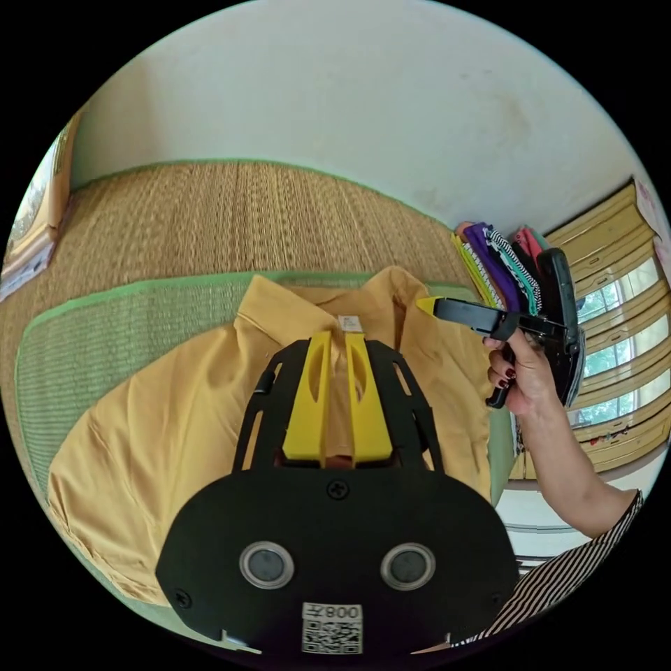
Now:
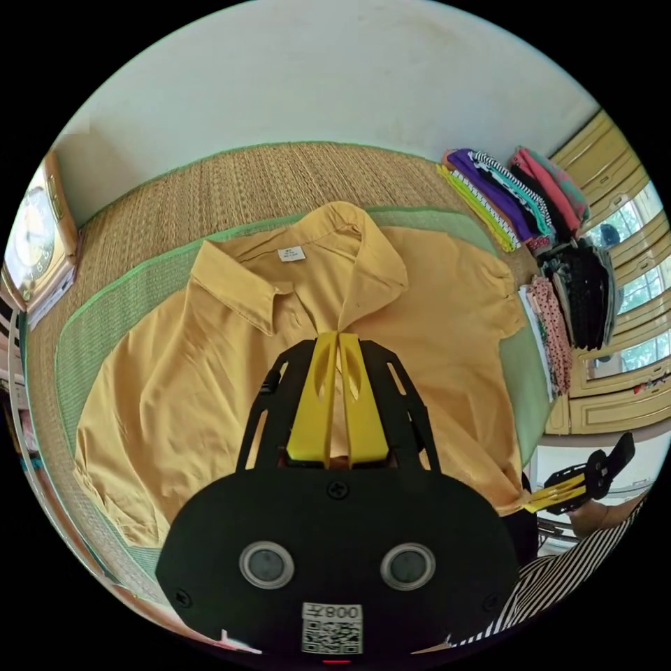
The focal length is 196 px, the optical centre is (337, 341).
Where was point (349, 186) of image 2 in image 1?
[388, 248]
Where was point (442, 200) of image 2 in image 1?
[453, 273]
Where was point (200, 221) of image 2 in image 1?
[231, 246]
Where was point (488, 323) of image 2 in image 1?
[480, 397]
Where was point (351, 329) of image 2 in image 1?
hidden
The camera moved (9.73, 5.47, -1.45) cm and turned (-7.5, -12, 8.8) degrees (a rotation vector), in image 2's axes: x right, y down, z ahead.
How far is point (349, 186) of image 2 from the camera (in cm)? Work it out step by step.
Same point in image 1: (388, 248)
Lens distortion: too large to triangulate
Depth ≈ 27.5 cm
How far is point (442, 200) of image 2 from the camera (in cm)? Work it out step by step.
Same point in image 1: (453, 273)
Lens distortion: too large to triangulate
Depth ≈ 34.4 cm
